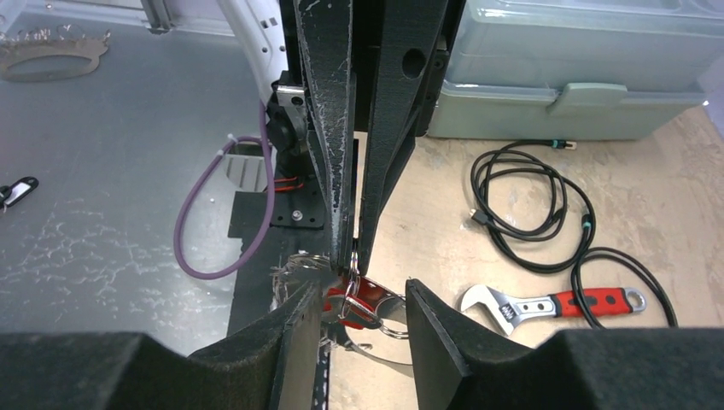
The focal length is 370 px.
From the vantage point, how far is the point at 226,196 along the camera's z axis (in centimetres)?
47.9

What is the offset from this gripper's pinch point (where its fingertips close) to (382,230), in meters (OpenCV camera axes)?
(0.019, 0.001, 0.343)

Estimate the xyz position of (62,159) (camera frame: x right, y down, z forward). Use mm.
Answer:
(-394, -65, 471)

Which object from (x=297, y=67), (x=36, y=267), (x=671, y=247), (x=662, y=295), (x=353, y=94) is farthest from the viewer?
(x=671, y=247)

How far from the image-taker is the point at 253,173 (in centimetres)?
49.9

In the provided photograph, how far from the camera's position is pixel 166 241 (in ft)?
1.438

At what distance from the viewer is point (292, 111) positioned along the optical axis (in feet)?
1.255

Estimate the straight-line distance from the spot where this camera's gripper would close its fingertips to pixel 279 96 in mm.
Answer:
278

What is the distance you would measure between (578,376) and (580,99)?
554 millimetres

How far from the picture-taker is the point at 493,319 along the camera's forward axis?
0.450 meters

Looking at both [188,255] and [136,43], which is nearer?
[188,255]

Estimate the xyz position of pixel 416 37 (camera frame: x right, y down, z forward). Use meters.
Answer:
(0.016, -0.057, 0.122)

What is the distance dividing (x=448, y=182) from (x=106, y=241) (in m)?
0.445

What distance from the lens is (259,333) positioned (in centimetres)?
8.4

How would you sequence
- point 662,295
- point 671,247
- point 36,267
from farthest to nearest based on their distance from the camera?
point 671,247
point 662,295
point 36,267

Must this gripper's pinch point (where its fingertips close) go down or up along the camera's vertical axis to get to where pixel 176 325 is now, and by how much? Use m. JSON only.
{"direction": "down", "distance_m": 0.098}

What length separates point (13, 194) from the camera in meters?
0.432

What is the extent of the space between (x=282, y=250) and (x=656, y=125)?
61.8 centimetres

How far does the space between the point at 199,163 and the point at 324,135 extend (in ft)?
1.386

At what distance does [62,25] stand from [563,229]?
827 mm

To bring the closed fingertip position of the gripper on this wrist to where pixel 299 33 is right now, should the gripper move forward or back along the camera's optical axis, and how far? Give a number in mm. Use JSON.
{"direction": "back", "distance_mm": 24}

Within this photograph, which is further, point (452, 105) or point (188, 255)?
point (452, 105)

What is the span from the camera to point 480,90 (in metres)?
0.478

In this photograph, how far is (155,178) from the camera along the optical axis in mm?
476

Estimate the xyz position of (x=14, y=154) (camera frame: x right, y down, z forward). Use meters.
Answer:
(-0.450, -0.070, 0.465)

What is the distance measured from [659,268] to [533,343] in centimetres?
24.1

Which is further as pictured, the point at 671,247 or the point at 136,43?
the point at 136,43
